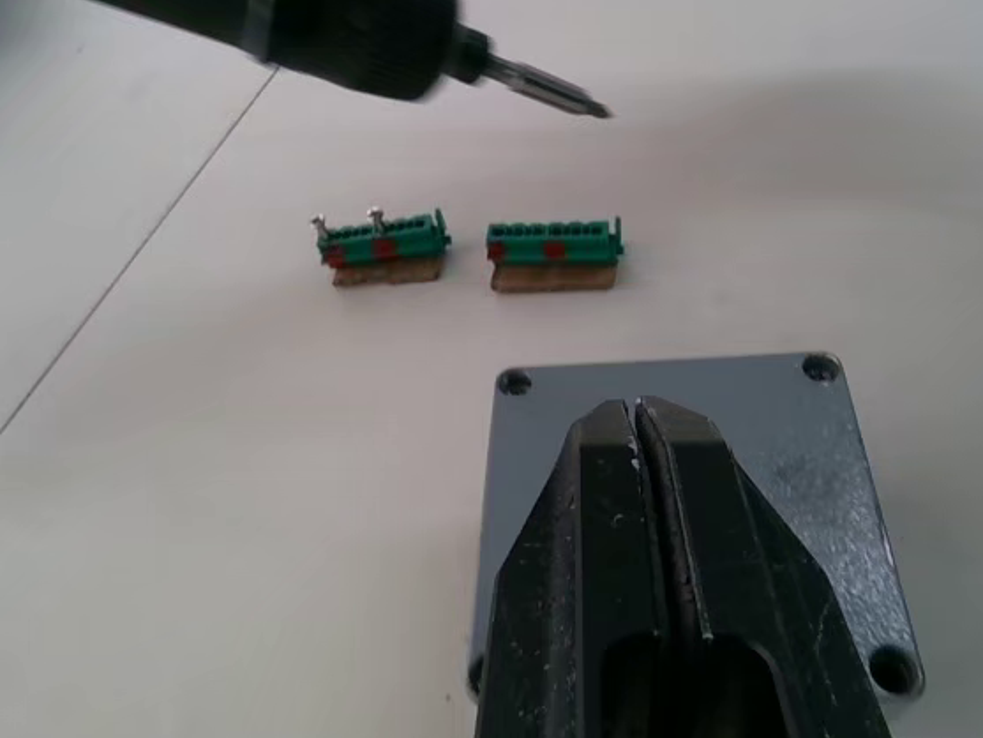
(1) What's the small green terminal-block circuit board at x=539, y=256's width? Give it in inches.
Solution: My estimate is 0.8 inches.
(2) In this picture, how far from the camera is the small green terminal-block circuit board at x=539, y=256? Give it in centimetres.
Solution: It's roughly 22.6 centimetres from the lens.
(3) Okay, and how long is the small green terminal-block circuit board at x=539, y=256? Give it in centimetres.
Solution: About 4.3 centimetres, I think.
